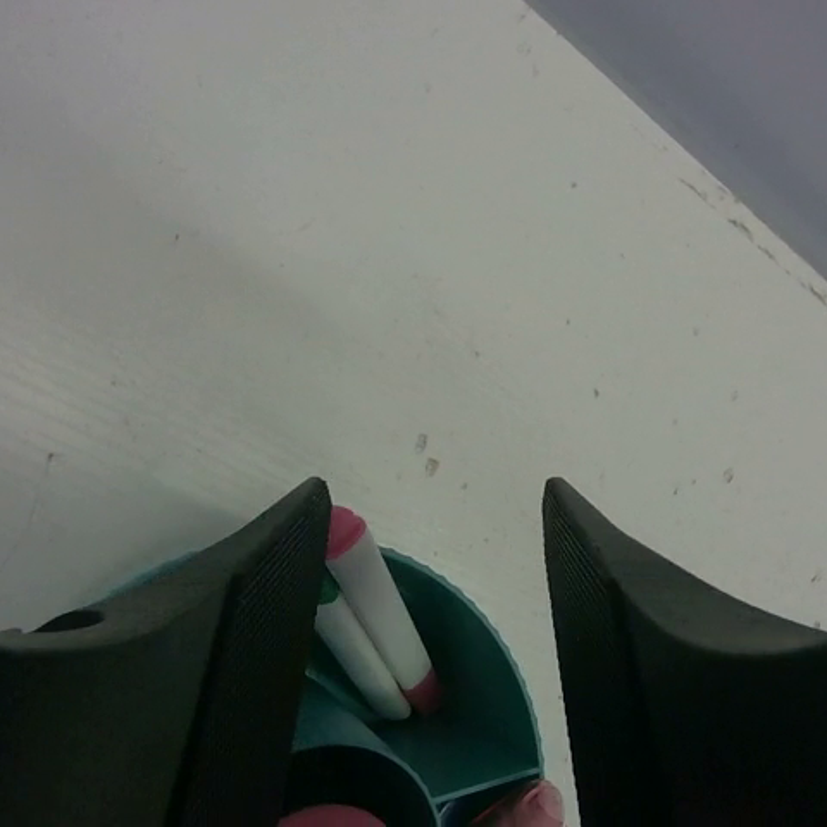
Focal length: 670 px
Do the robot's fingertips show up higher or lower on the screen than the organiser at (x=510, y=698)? higher
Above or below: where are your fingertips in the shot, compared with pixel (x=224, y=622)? above
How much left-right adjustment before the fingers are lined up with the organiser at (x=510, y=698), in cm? 2.1 cm right
